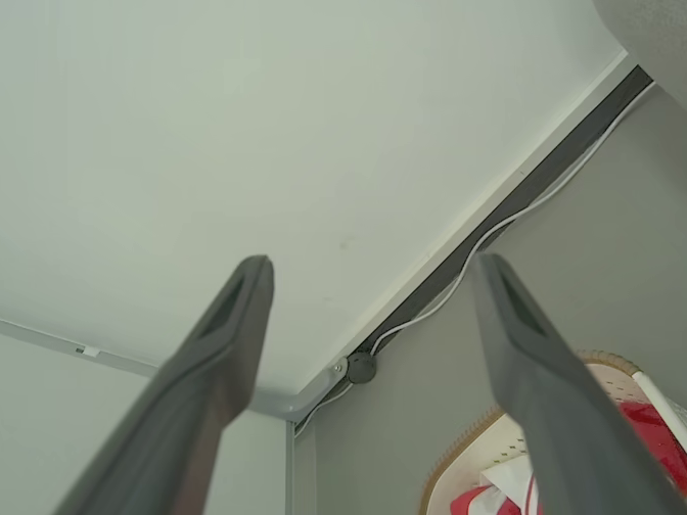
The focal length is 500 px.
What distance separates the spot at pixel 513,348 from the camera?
About 8.6 cm
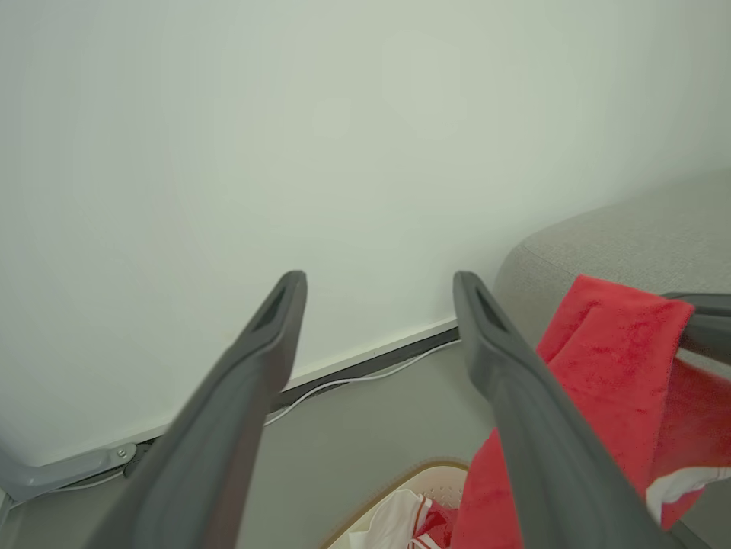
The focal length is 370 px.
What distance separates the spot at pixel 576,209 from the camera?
About 81.9 cm
